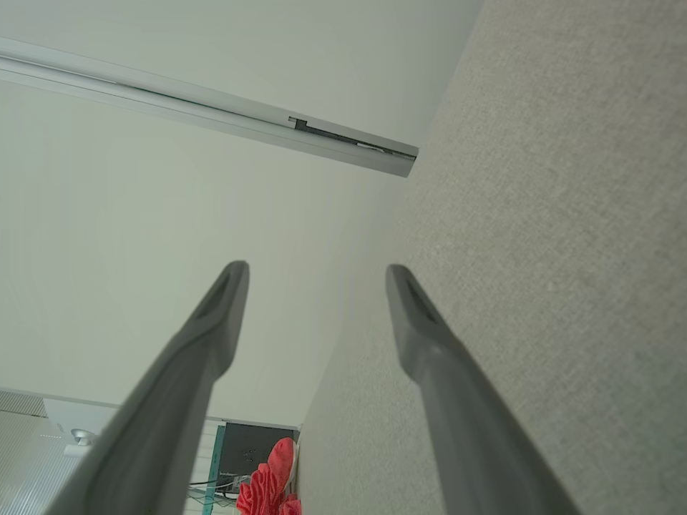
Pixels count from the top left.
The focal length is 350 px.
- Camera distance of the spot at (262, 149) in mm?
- ~648 mm
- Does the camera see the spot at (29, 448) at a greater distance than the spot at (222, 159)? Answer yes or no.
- yes
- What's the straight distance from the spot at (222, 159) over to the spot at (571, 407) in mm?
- ~649 mm
